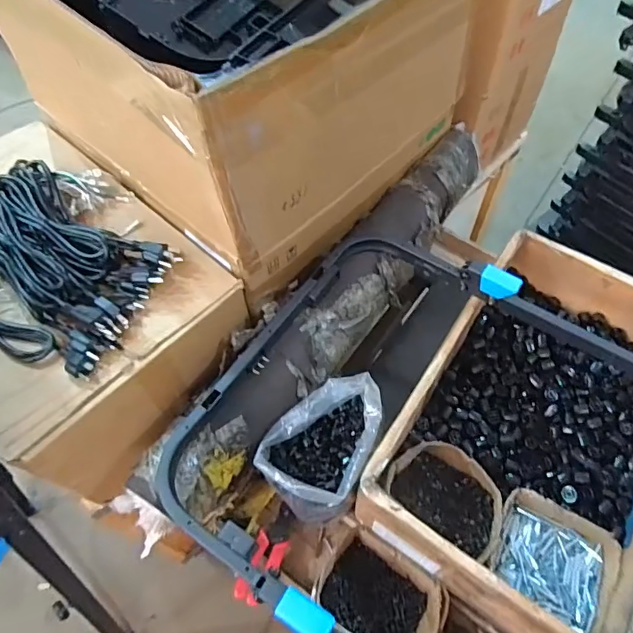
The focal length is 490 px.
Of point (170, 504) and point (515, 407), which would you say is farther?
point (515, 407)

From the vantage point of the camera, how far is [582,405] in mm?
776

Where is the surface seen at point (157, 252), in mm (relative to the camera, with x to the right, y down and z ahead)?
(-213, -88, 684)

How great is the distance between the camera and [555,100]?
2190 millimetres

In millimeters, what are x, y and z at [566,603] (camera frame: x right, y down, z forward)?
(327, 374, 637)

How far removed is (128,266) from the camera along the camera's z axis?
71.9 centimetres

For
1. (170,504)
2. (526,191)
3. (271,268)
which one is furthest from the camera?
(526,191)

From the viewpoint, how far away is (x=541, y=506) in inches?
26.67

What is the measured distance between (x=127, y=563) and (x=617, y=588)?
1.14 meters

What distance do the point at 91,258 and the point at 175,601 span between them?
3.218 feet

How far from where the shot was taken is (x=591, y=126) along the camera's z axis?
6.711ft

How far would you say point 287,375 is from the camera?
0.69 meters

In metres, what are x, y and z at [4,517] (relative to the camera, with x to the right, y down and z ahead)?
(-0.348, 0.225, 0.601)

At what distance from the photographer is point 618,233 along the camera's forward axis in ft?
4.76

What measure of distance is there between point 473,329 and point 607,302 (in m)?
0.23

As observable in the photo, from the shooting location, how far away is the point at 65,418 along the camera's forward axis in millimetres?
609

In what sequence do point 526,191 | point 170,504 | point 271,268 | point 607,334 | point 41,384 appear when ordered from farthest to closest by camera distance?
point 526,191 → point 607,334 → point 271,268 → point 41,384 → point 170,504

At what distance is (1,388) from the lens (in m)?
0.64

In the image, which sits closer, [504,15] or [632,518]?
[632,518]

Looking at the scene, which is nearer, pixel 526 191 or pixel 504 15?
pixel 504 15

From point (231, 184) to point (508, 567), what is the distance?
0.62 meters

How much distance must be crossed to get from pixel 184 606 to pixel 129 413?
868mm

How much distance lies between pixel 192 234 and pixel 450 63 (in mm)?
515
